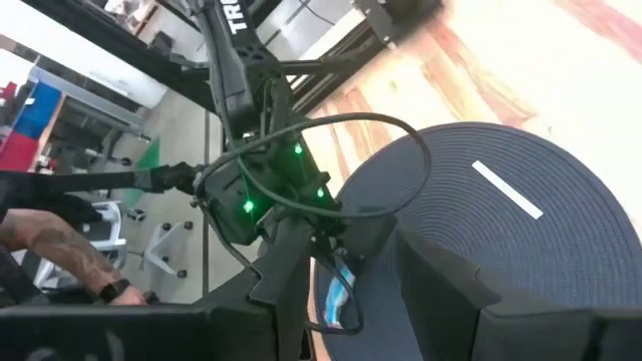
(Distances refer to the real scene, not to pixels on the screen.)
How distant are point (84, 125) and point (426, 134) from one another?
4578 mm

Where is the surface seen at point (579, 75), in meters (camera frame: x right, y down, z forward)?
(0.293, -0.123, 0.367)

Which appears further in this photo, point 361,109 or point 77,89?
point 77,89

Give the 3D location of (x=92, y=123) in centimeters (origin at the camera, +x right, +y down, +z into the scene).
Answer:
(-280.9, -73.6, 394.5)

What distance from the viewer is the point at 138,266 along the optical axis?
2.949 m

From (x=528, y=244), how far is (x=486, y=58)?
0.266 metres

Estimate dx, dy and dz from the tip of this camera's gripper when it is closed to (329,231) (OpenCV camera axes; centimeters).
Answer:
(-0.2, 3.5, 26.1)

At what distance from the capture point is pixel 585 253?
30.5 cm

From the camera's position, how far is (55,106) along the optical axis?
3.276 meters

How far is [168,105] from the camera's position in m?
4.147

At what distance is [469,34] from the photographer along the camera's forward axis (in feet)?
1.596

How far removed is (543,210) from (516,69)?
193 millimetres

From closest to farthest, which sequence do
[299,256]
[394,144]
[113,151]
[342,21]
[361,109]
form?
[299,256], [394,144], [361,109], [342,21], [113,151]

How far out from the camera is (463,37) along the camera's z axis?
0.491 metres

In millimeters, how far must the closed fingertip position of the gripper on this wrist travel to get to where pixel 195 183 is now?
230

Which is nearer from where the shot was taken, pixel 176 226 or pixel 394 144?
pixel 394 144

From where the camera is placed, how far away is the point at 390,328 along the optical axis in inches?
15.66

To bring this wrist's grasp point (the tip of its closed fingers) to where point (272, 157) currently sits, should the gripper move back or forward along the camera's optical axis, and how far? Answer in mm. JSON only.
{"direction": "forward", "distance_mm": 217}

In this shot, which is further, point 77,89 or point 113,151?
point 113,151

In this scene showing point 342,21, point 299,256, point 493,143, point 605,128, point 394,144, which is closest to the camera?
point 299,256

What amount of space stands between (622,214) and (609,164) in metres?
0.051

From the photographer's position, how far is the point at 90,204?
221.8 centimetres

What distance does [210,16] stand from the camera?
12.17 inches

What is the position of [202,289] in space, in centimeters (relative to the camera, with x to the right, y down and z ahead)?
(-81.1, 71.4, 219.0)

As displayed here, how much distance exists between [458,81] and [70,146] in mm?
4535

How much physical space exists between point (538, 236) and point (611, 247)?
5.7cm

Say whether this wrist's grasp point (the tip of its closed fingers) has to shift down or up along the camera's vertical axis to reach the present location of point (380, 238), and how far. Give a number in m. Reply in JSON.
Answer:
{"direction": "down", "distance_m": 0.038}
